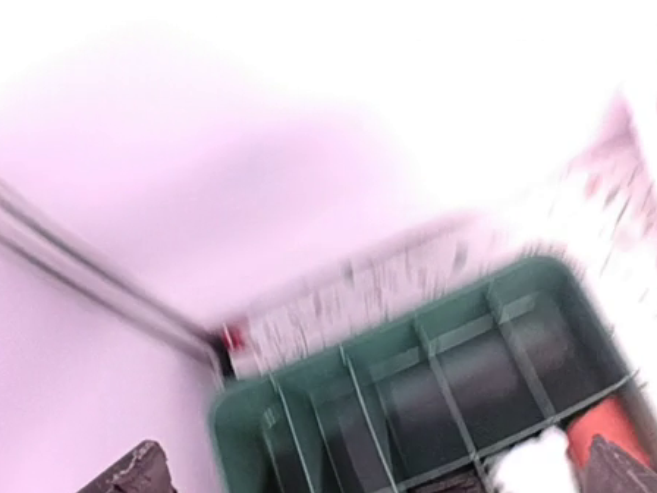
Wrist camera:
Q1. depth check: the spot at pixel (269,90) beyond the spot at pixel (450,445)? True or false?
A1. false

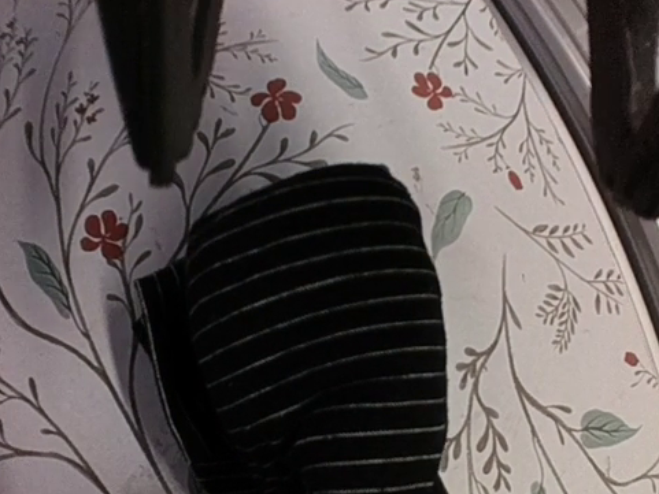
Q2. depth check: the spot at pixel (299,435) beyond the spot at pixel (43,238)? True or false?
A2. false

